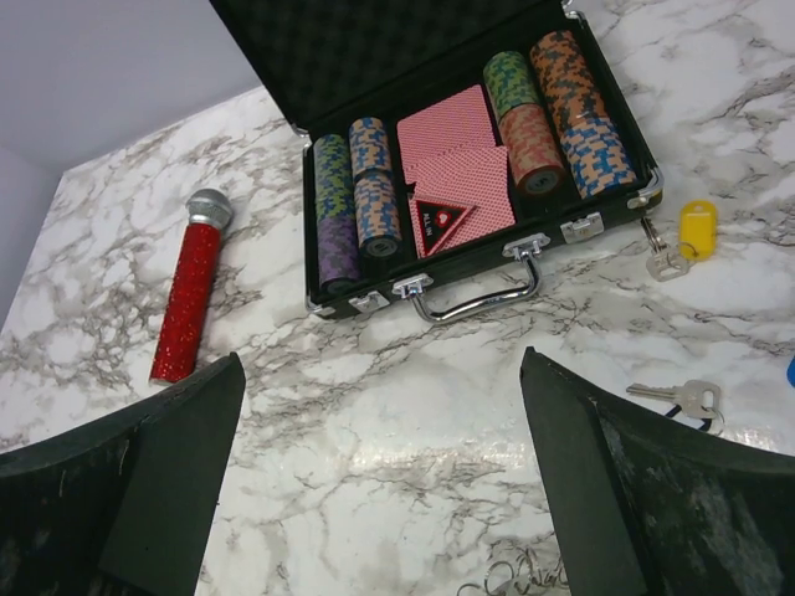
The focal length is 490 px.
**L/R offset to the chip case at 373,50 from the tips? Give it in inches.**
left 0.7

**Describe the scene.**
An open black poker set sits on a white and grey marbled surface, holding rows of colourful chips and red-patterned cards. A red microphone lies to its left, and keys, one with a yellow tag, are on the right. Two dark gripper fingers reach in from the bottom of the view.

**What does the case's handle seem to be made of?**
Shiny metal

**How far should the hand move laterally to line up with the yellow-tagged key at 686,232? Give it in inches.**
right 8.3

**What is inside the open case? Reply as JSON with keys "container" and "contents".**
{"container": "open case", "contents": ["poker chips", "playing cards", "triangular ALL IN marker"]}

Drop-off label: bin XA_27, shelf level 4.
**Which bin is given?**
The bin given is XA_27.

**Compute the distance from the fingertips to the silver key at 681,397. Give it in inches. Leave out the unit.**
9.8

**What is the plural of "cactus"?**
Cacti or cactuses

